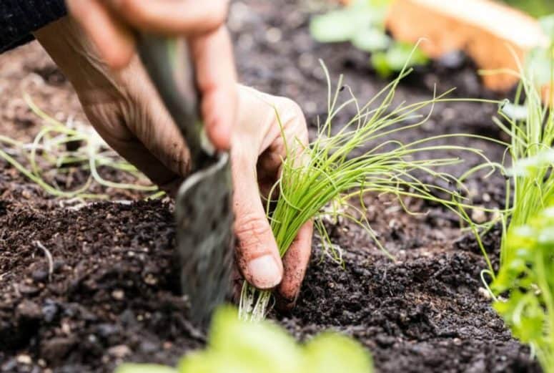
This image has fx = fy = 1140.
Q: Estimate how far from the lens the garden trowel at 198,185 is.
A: Approximately 66.8 cm.
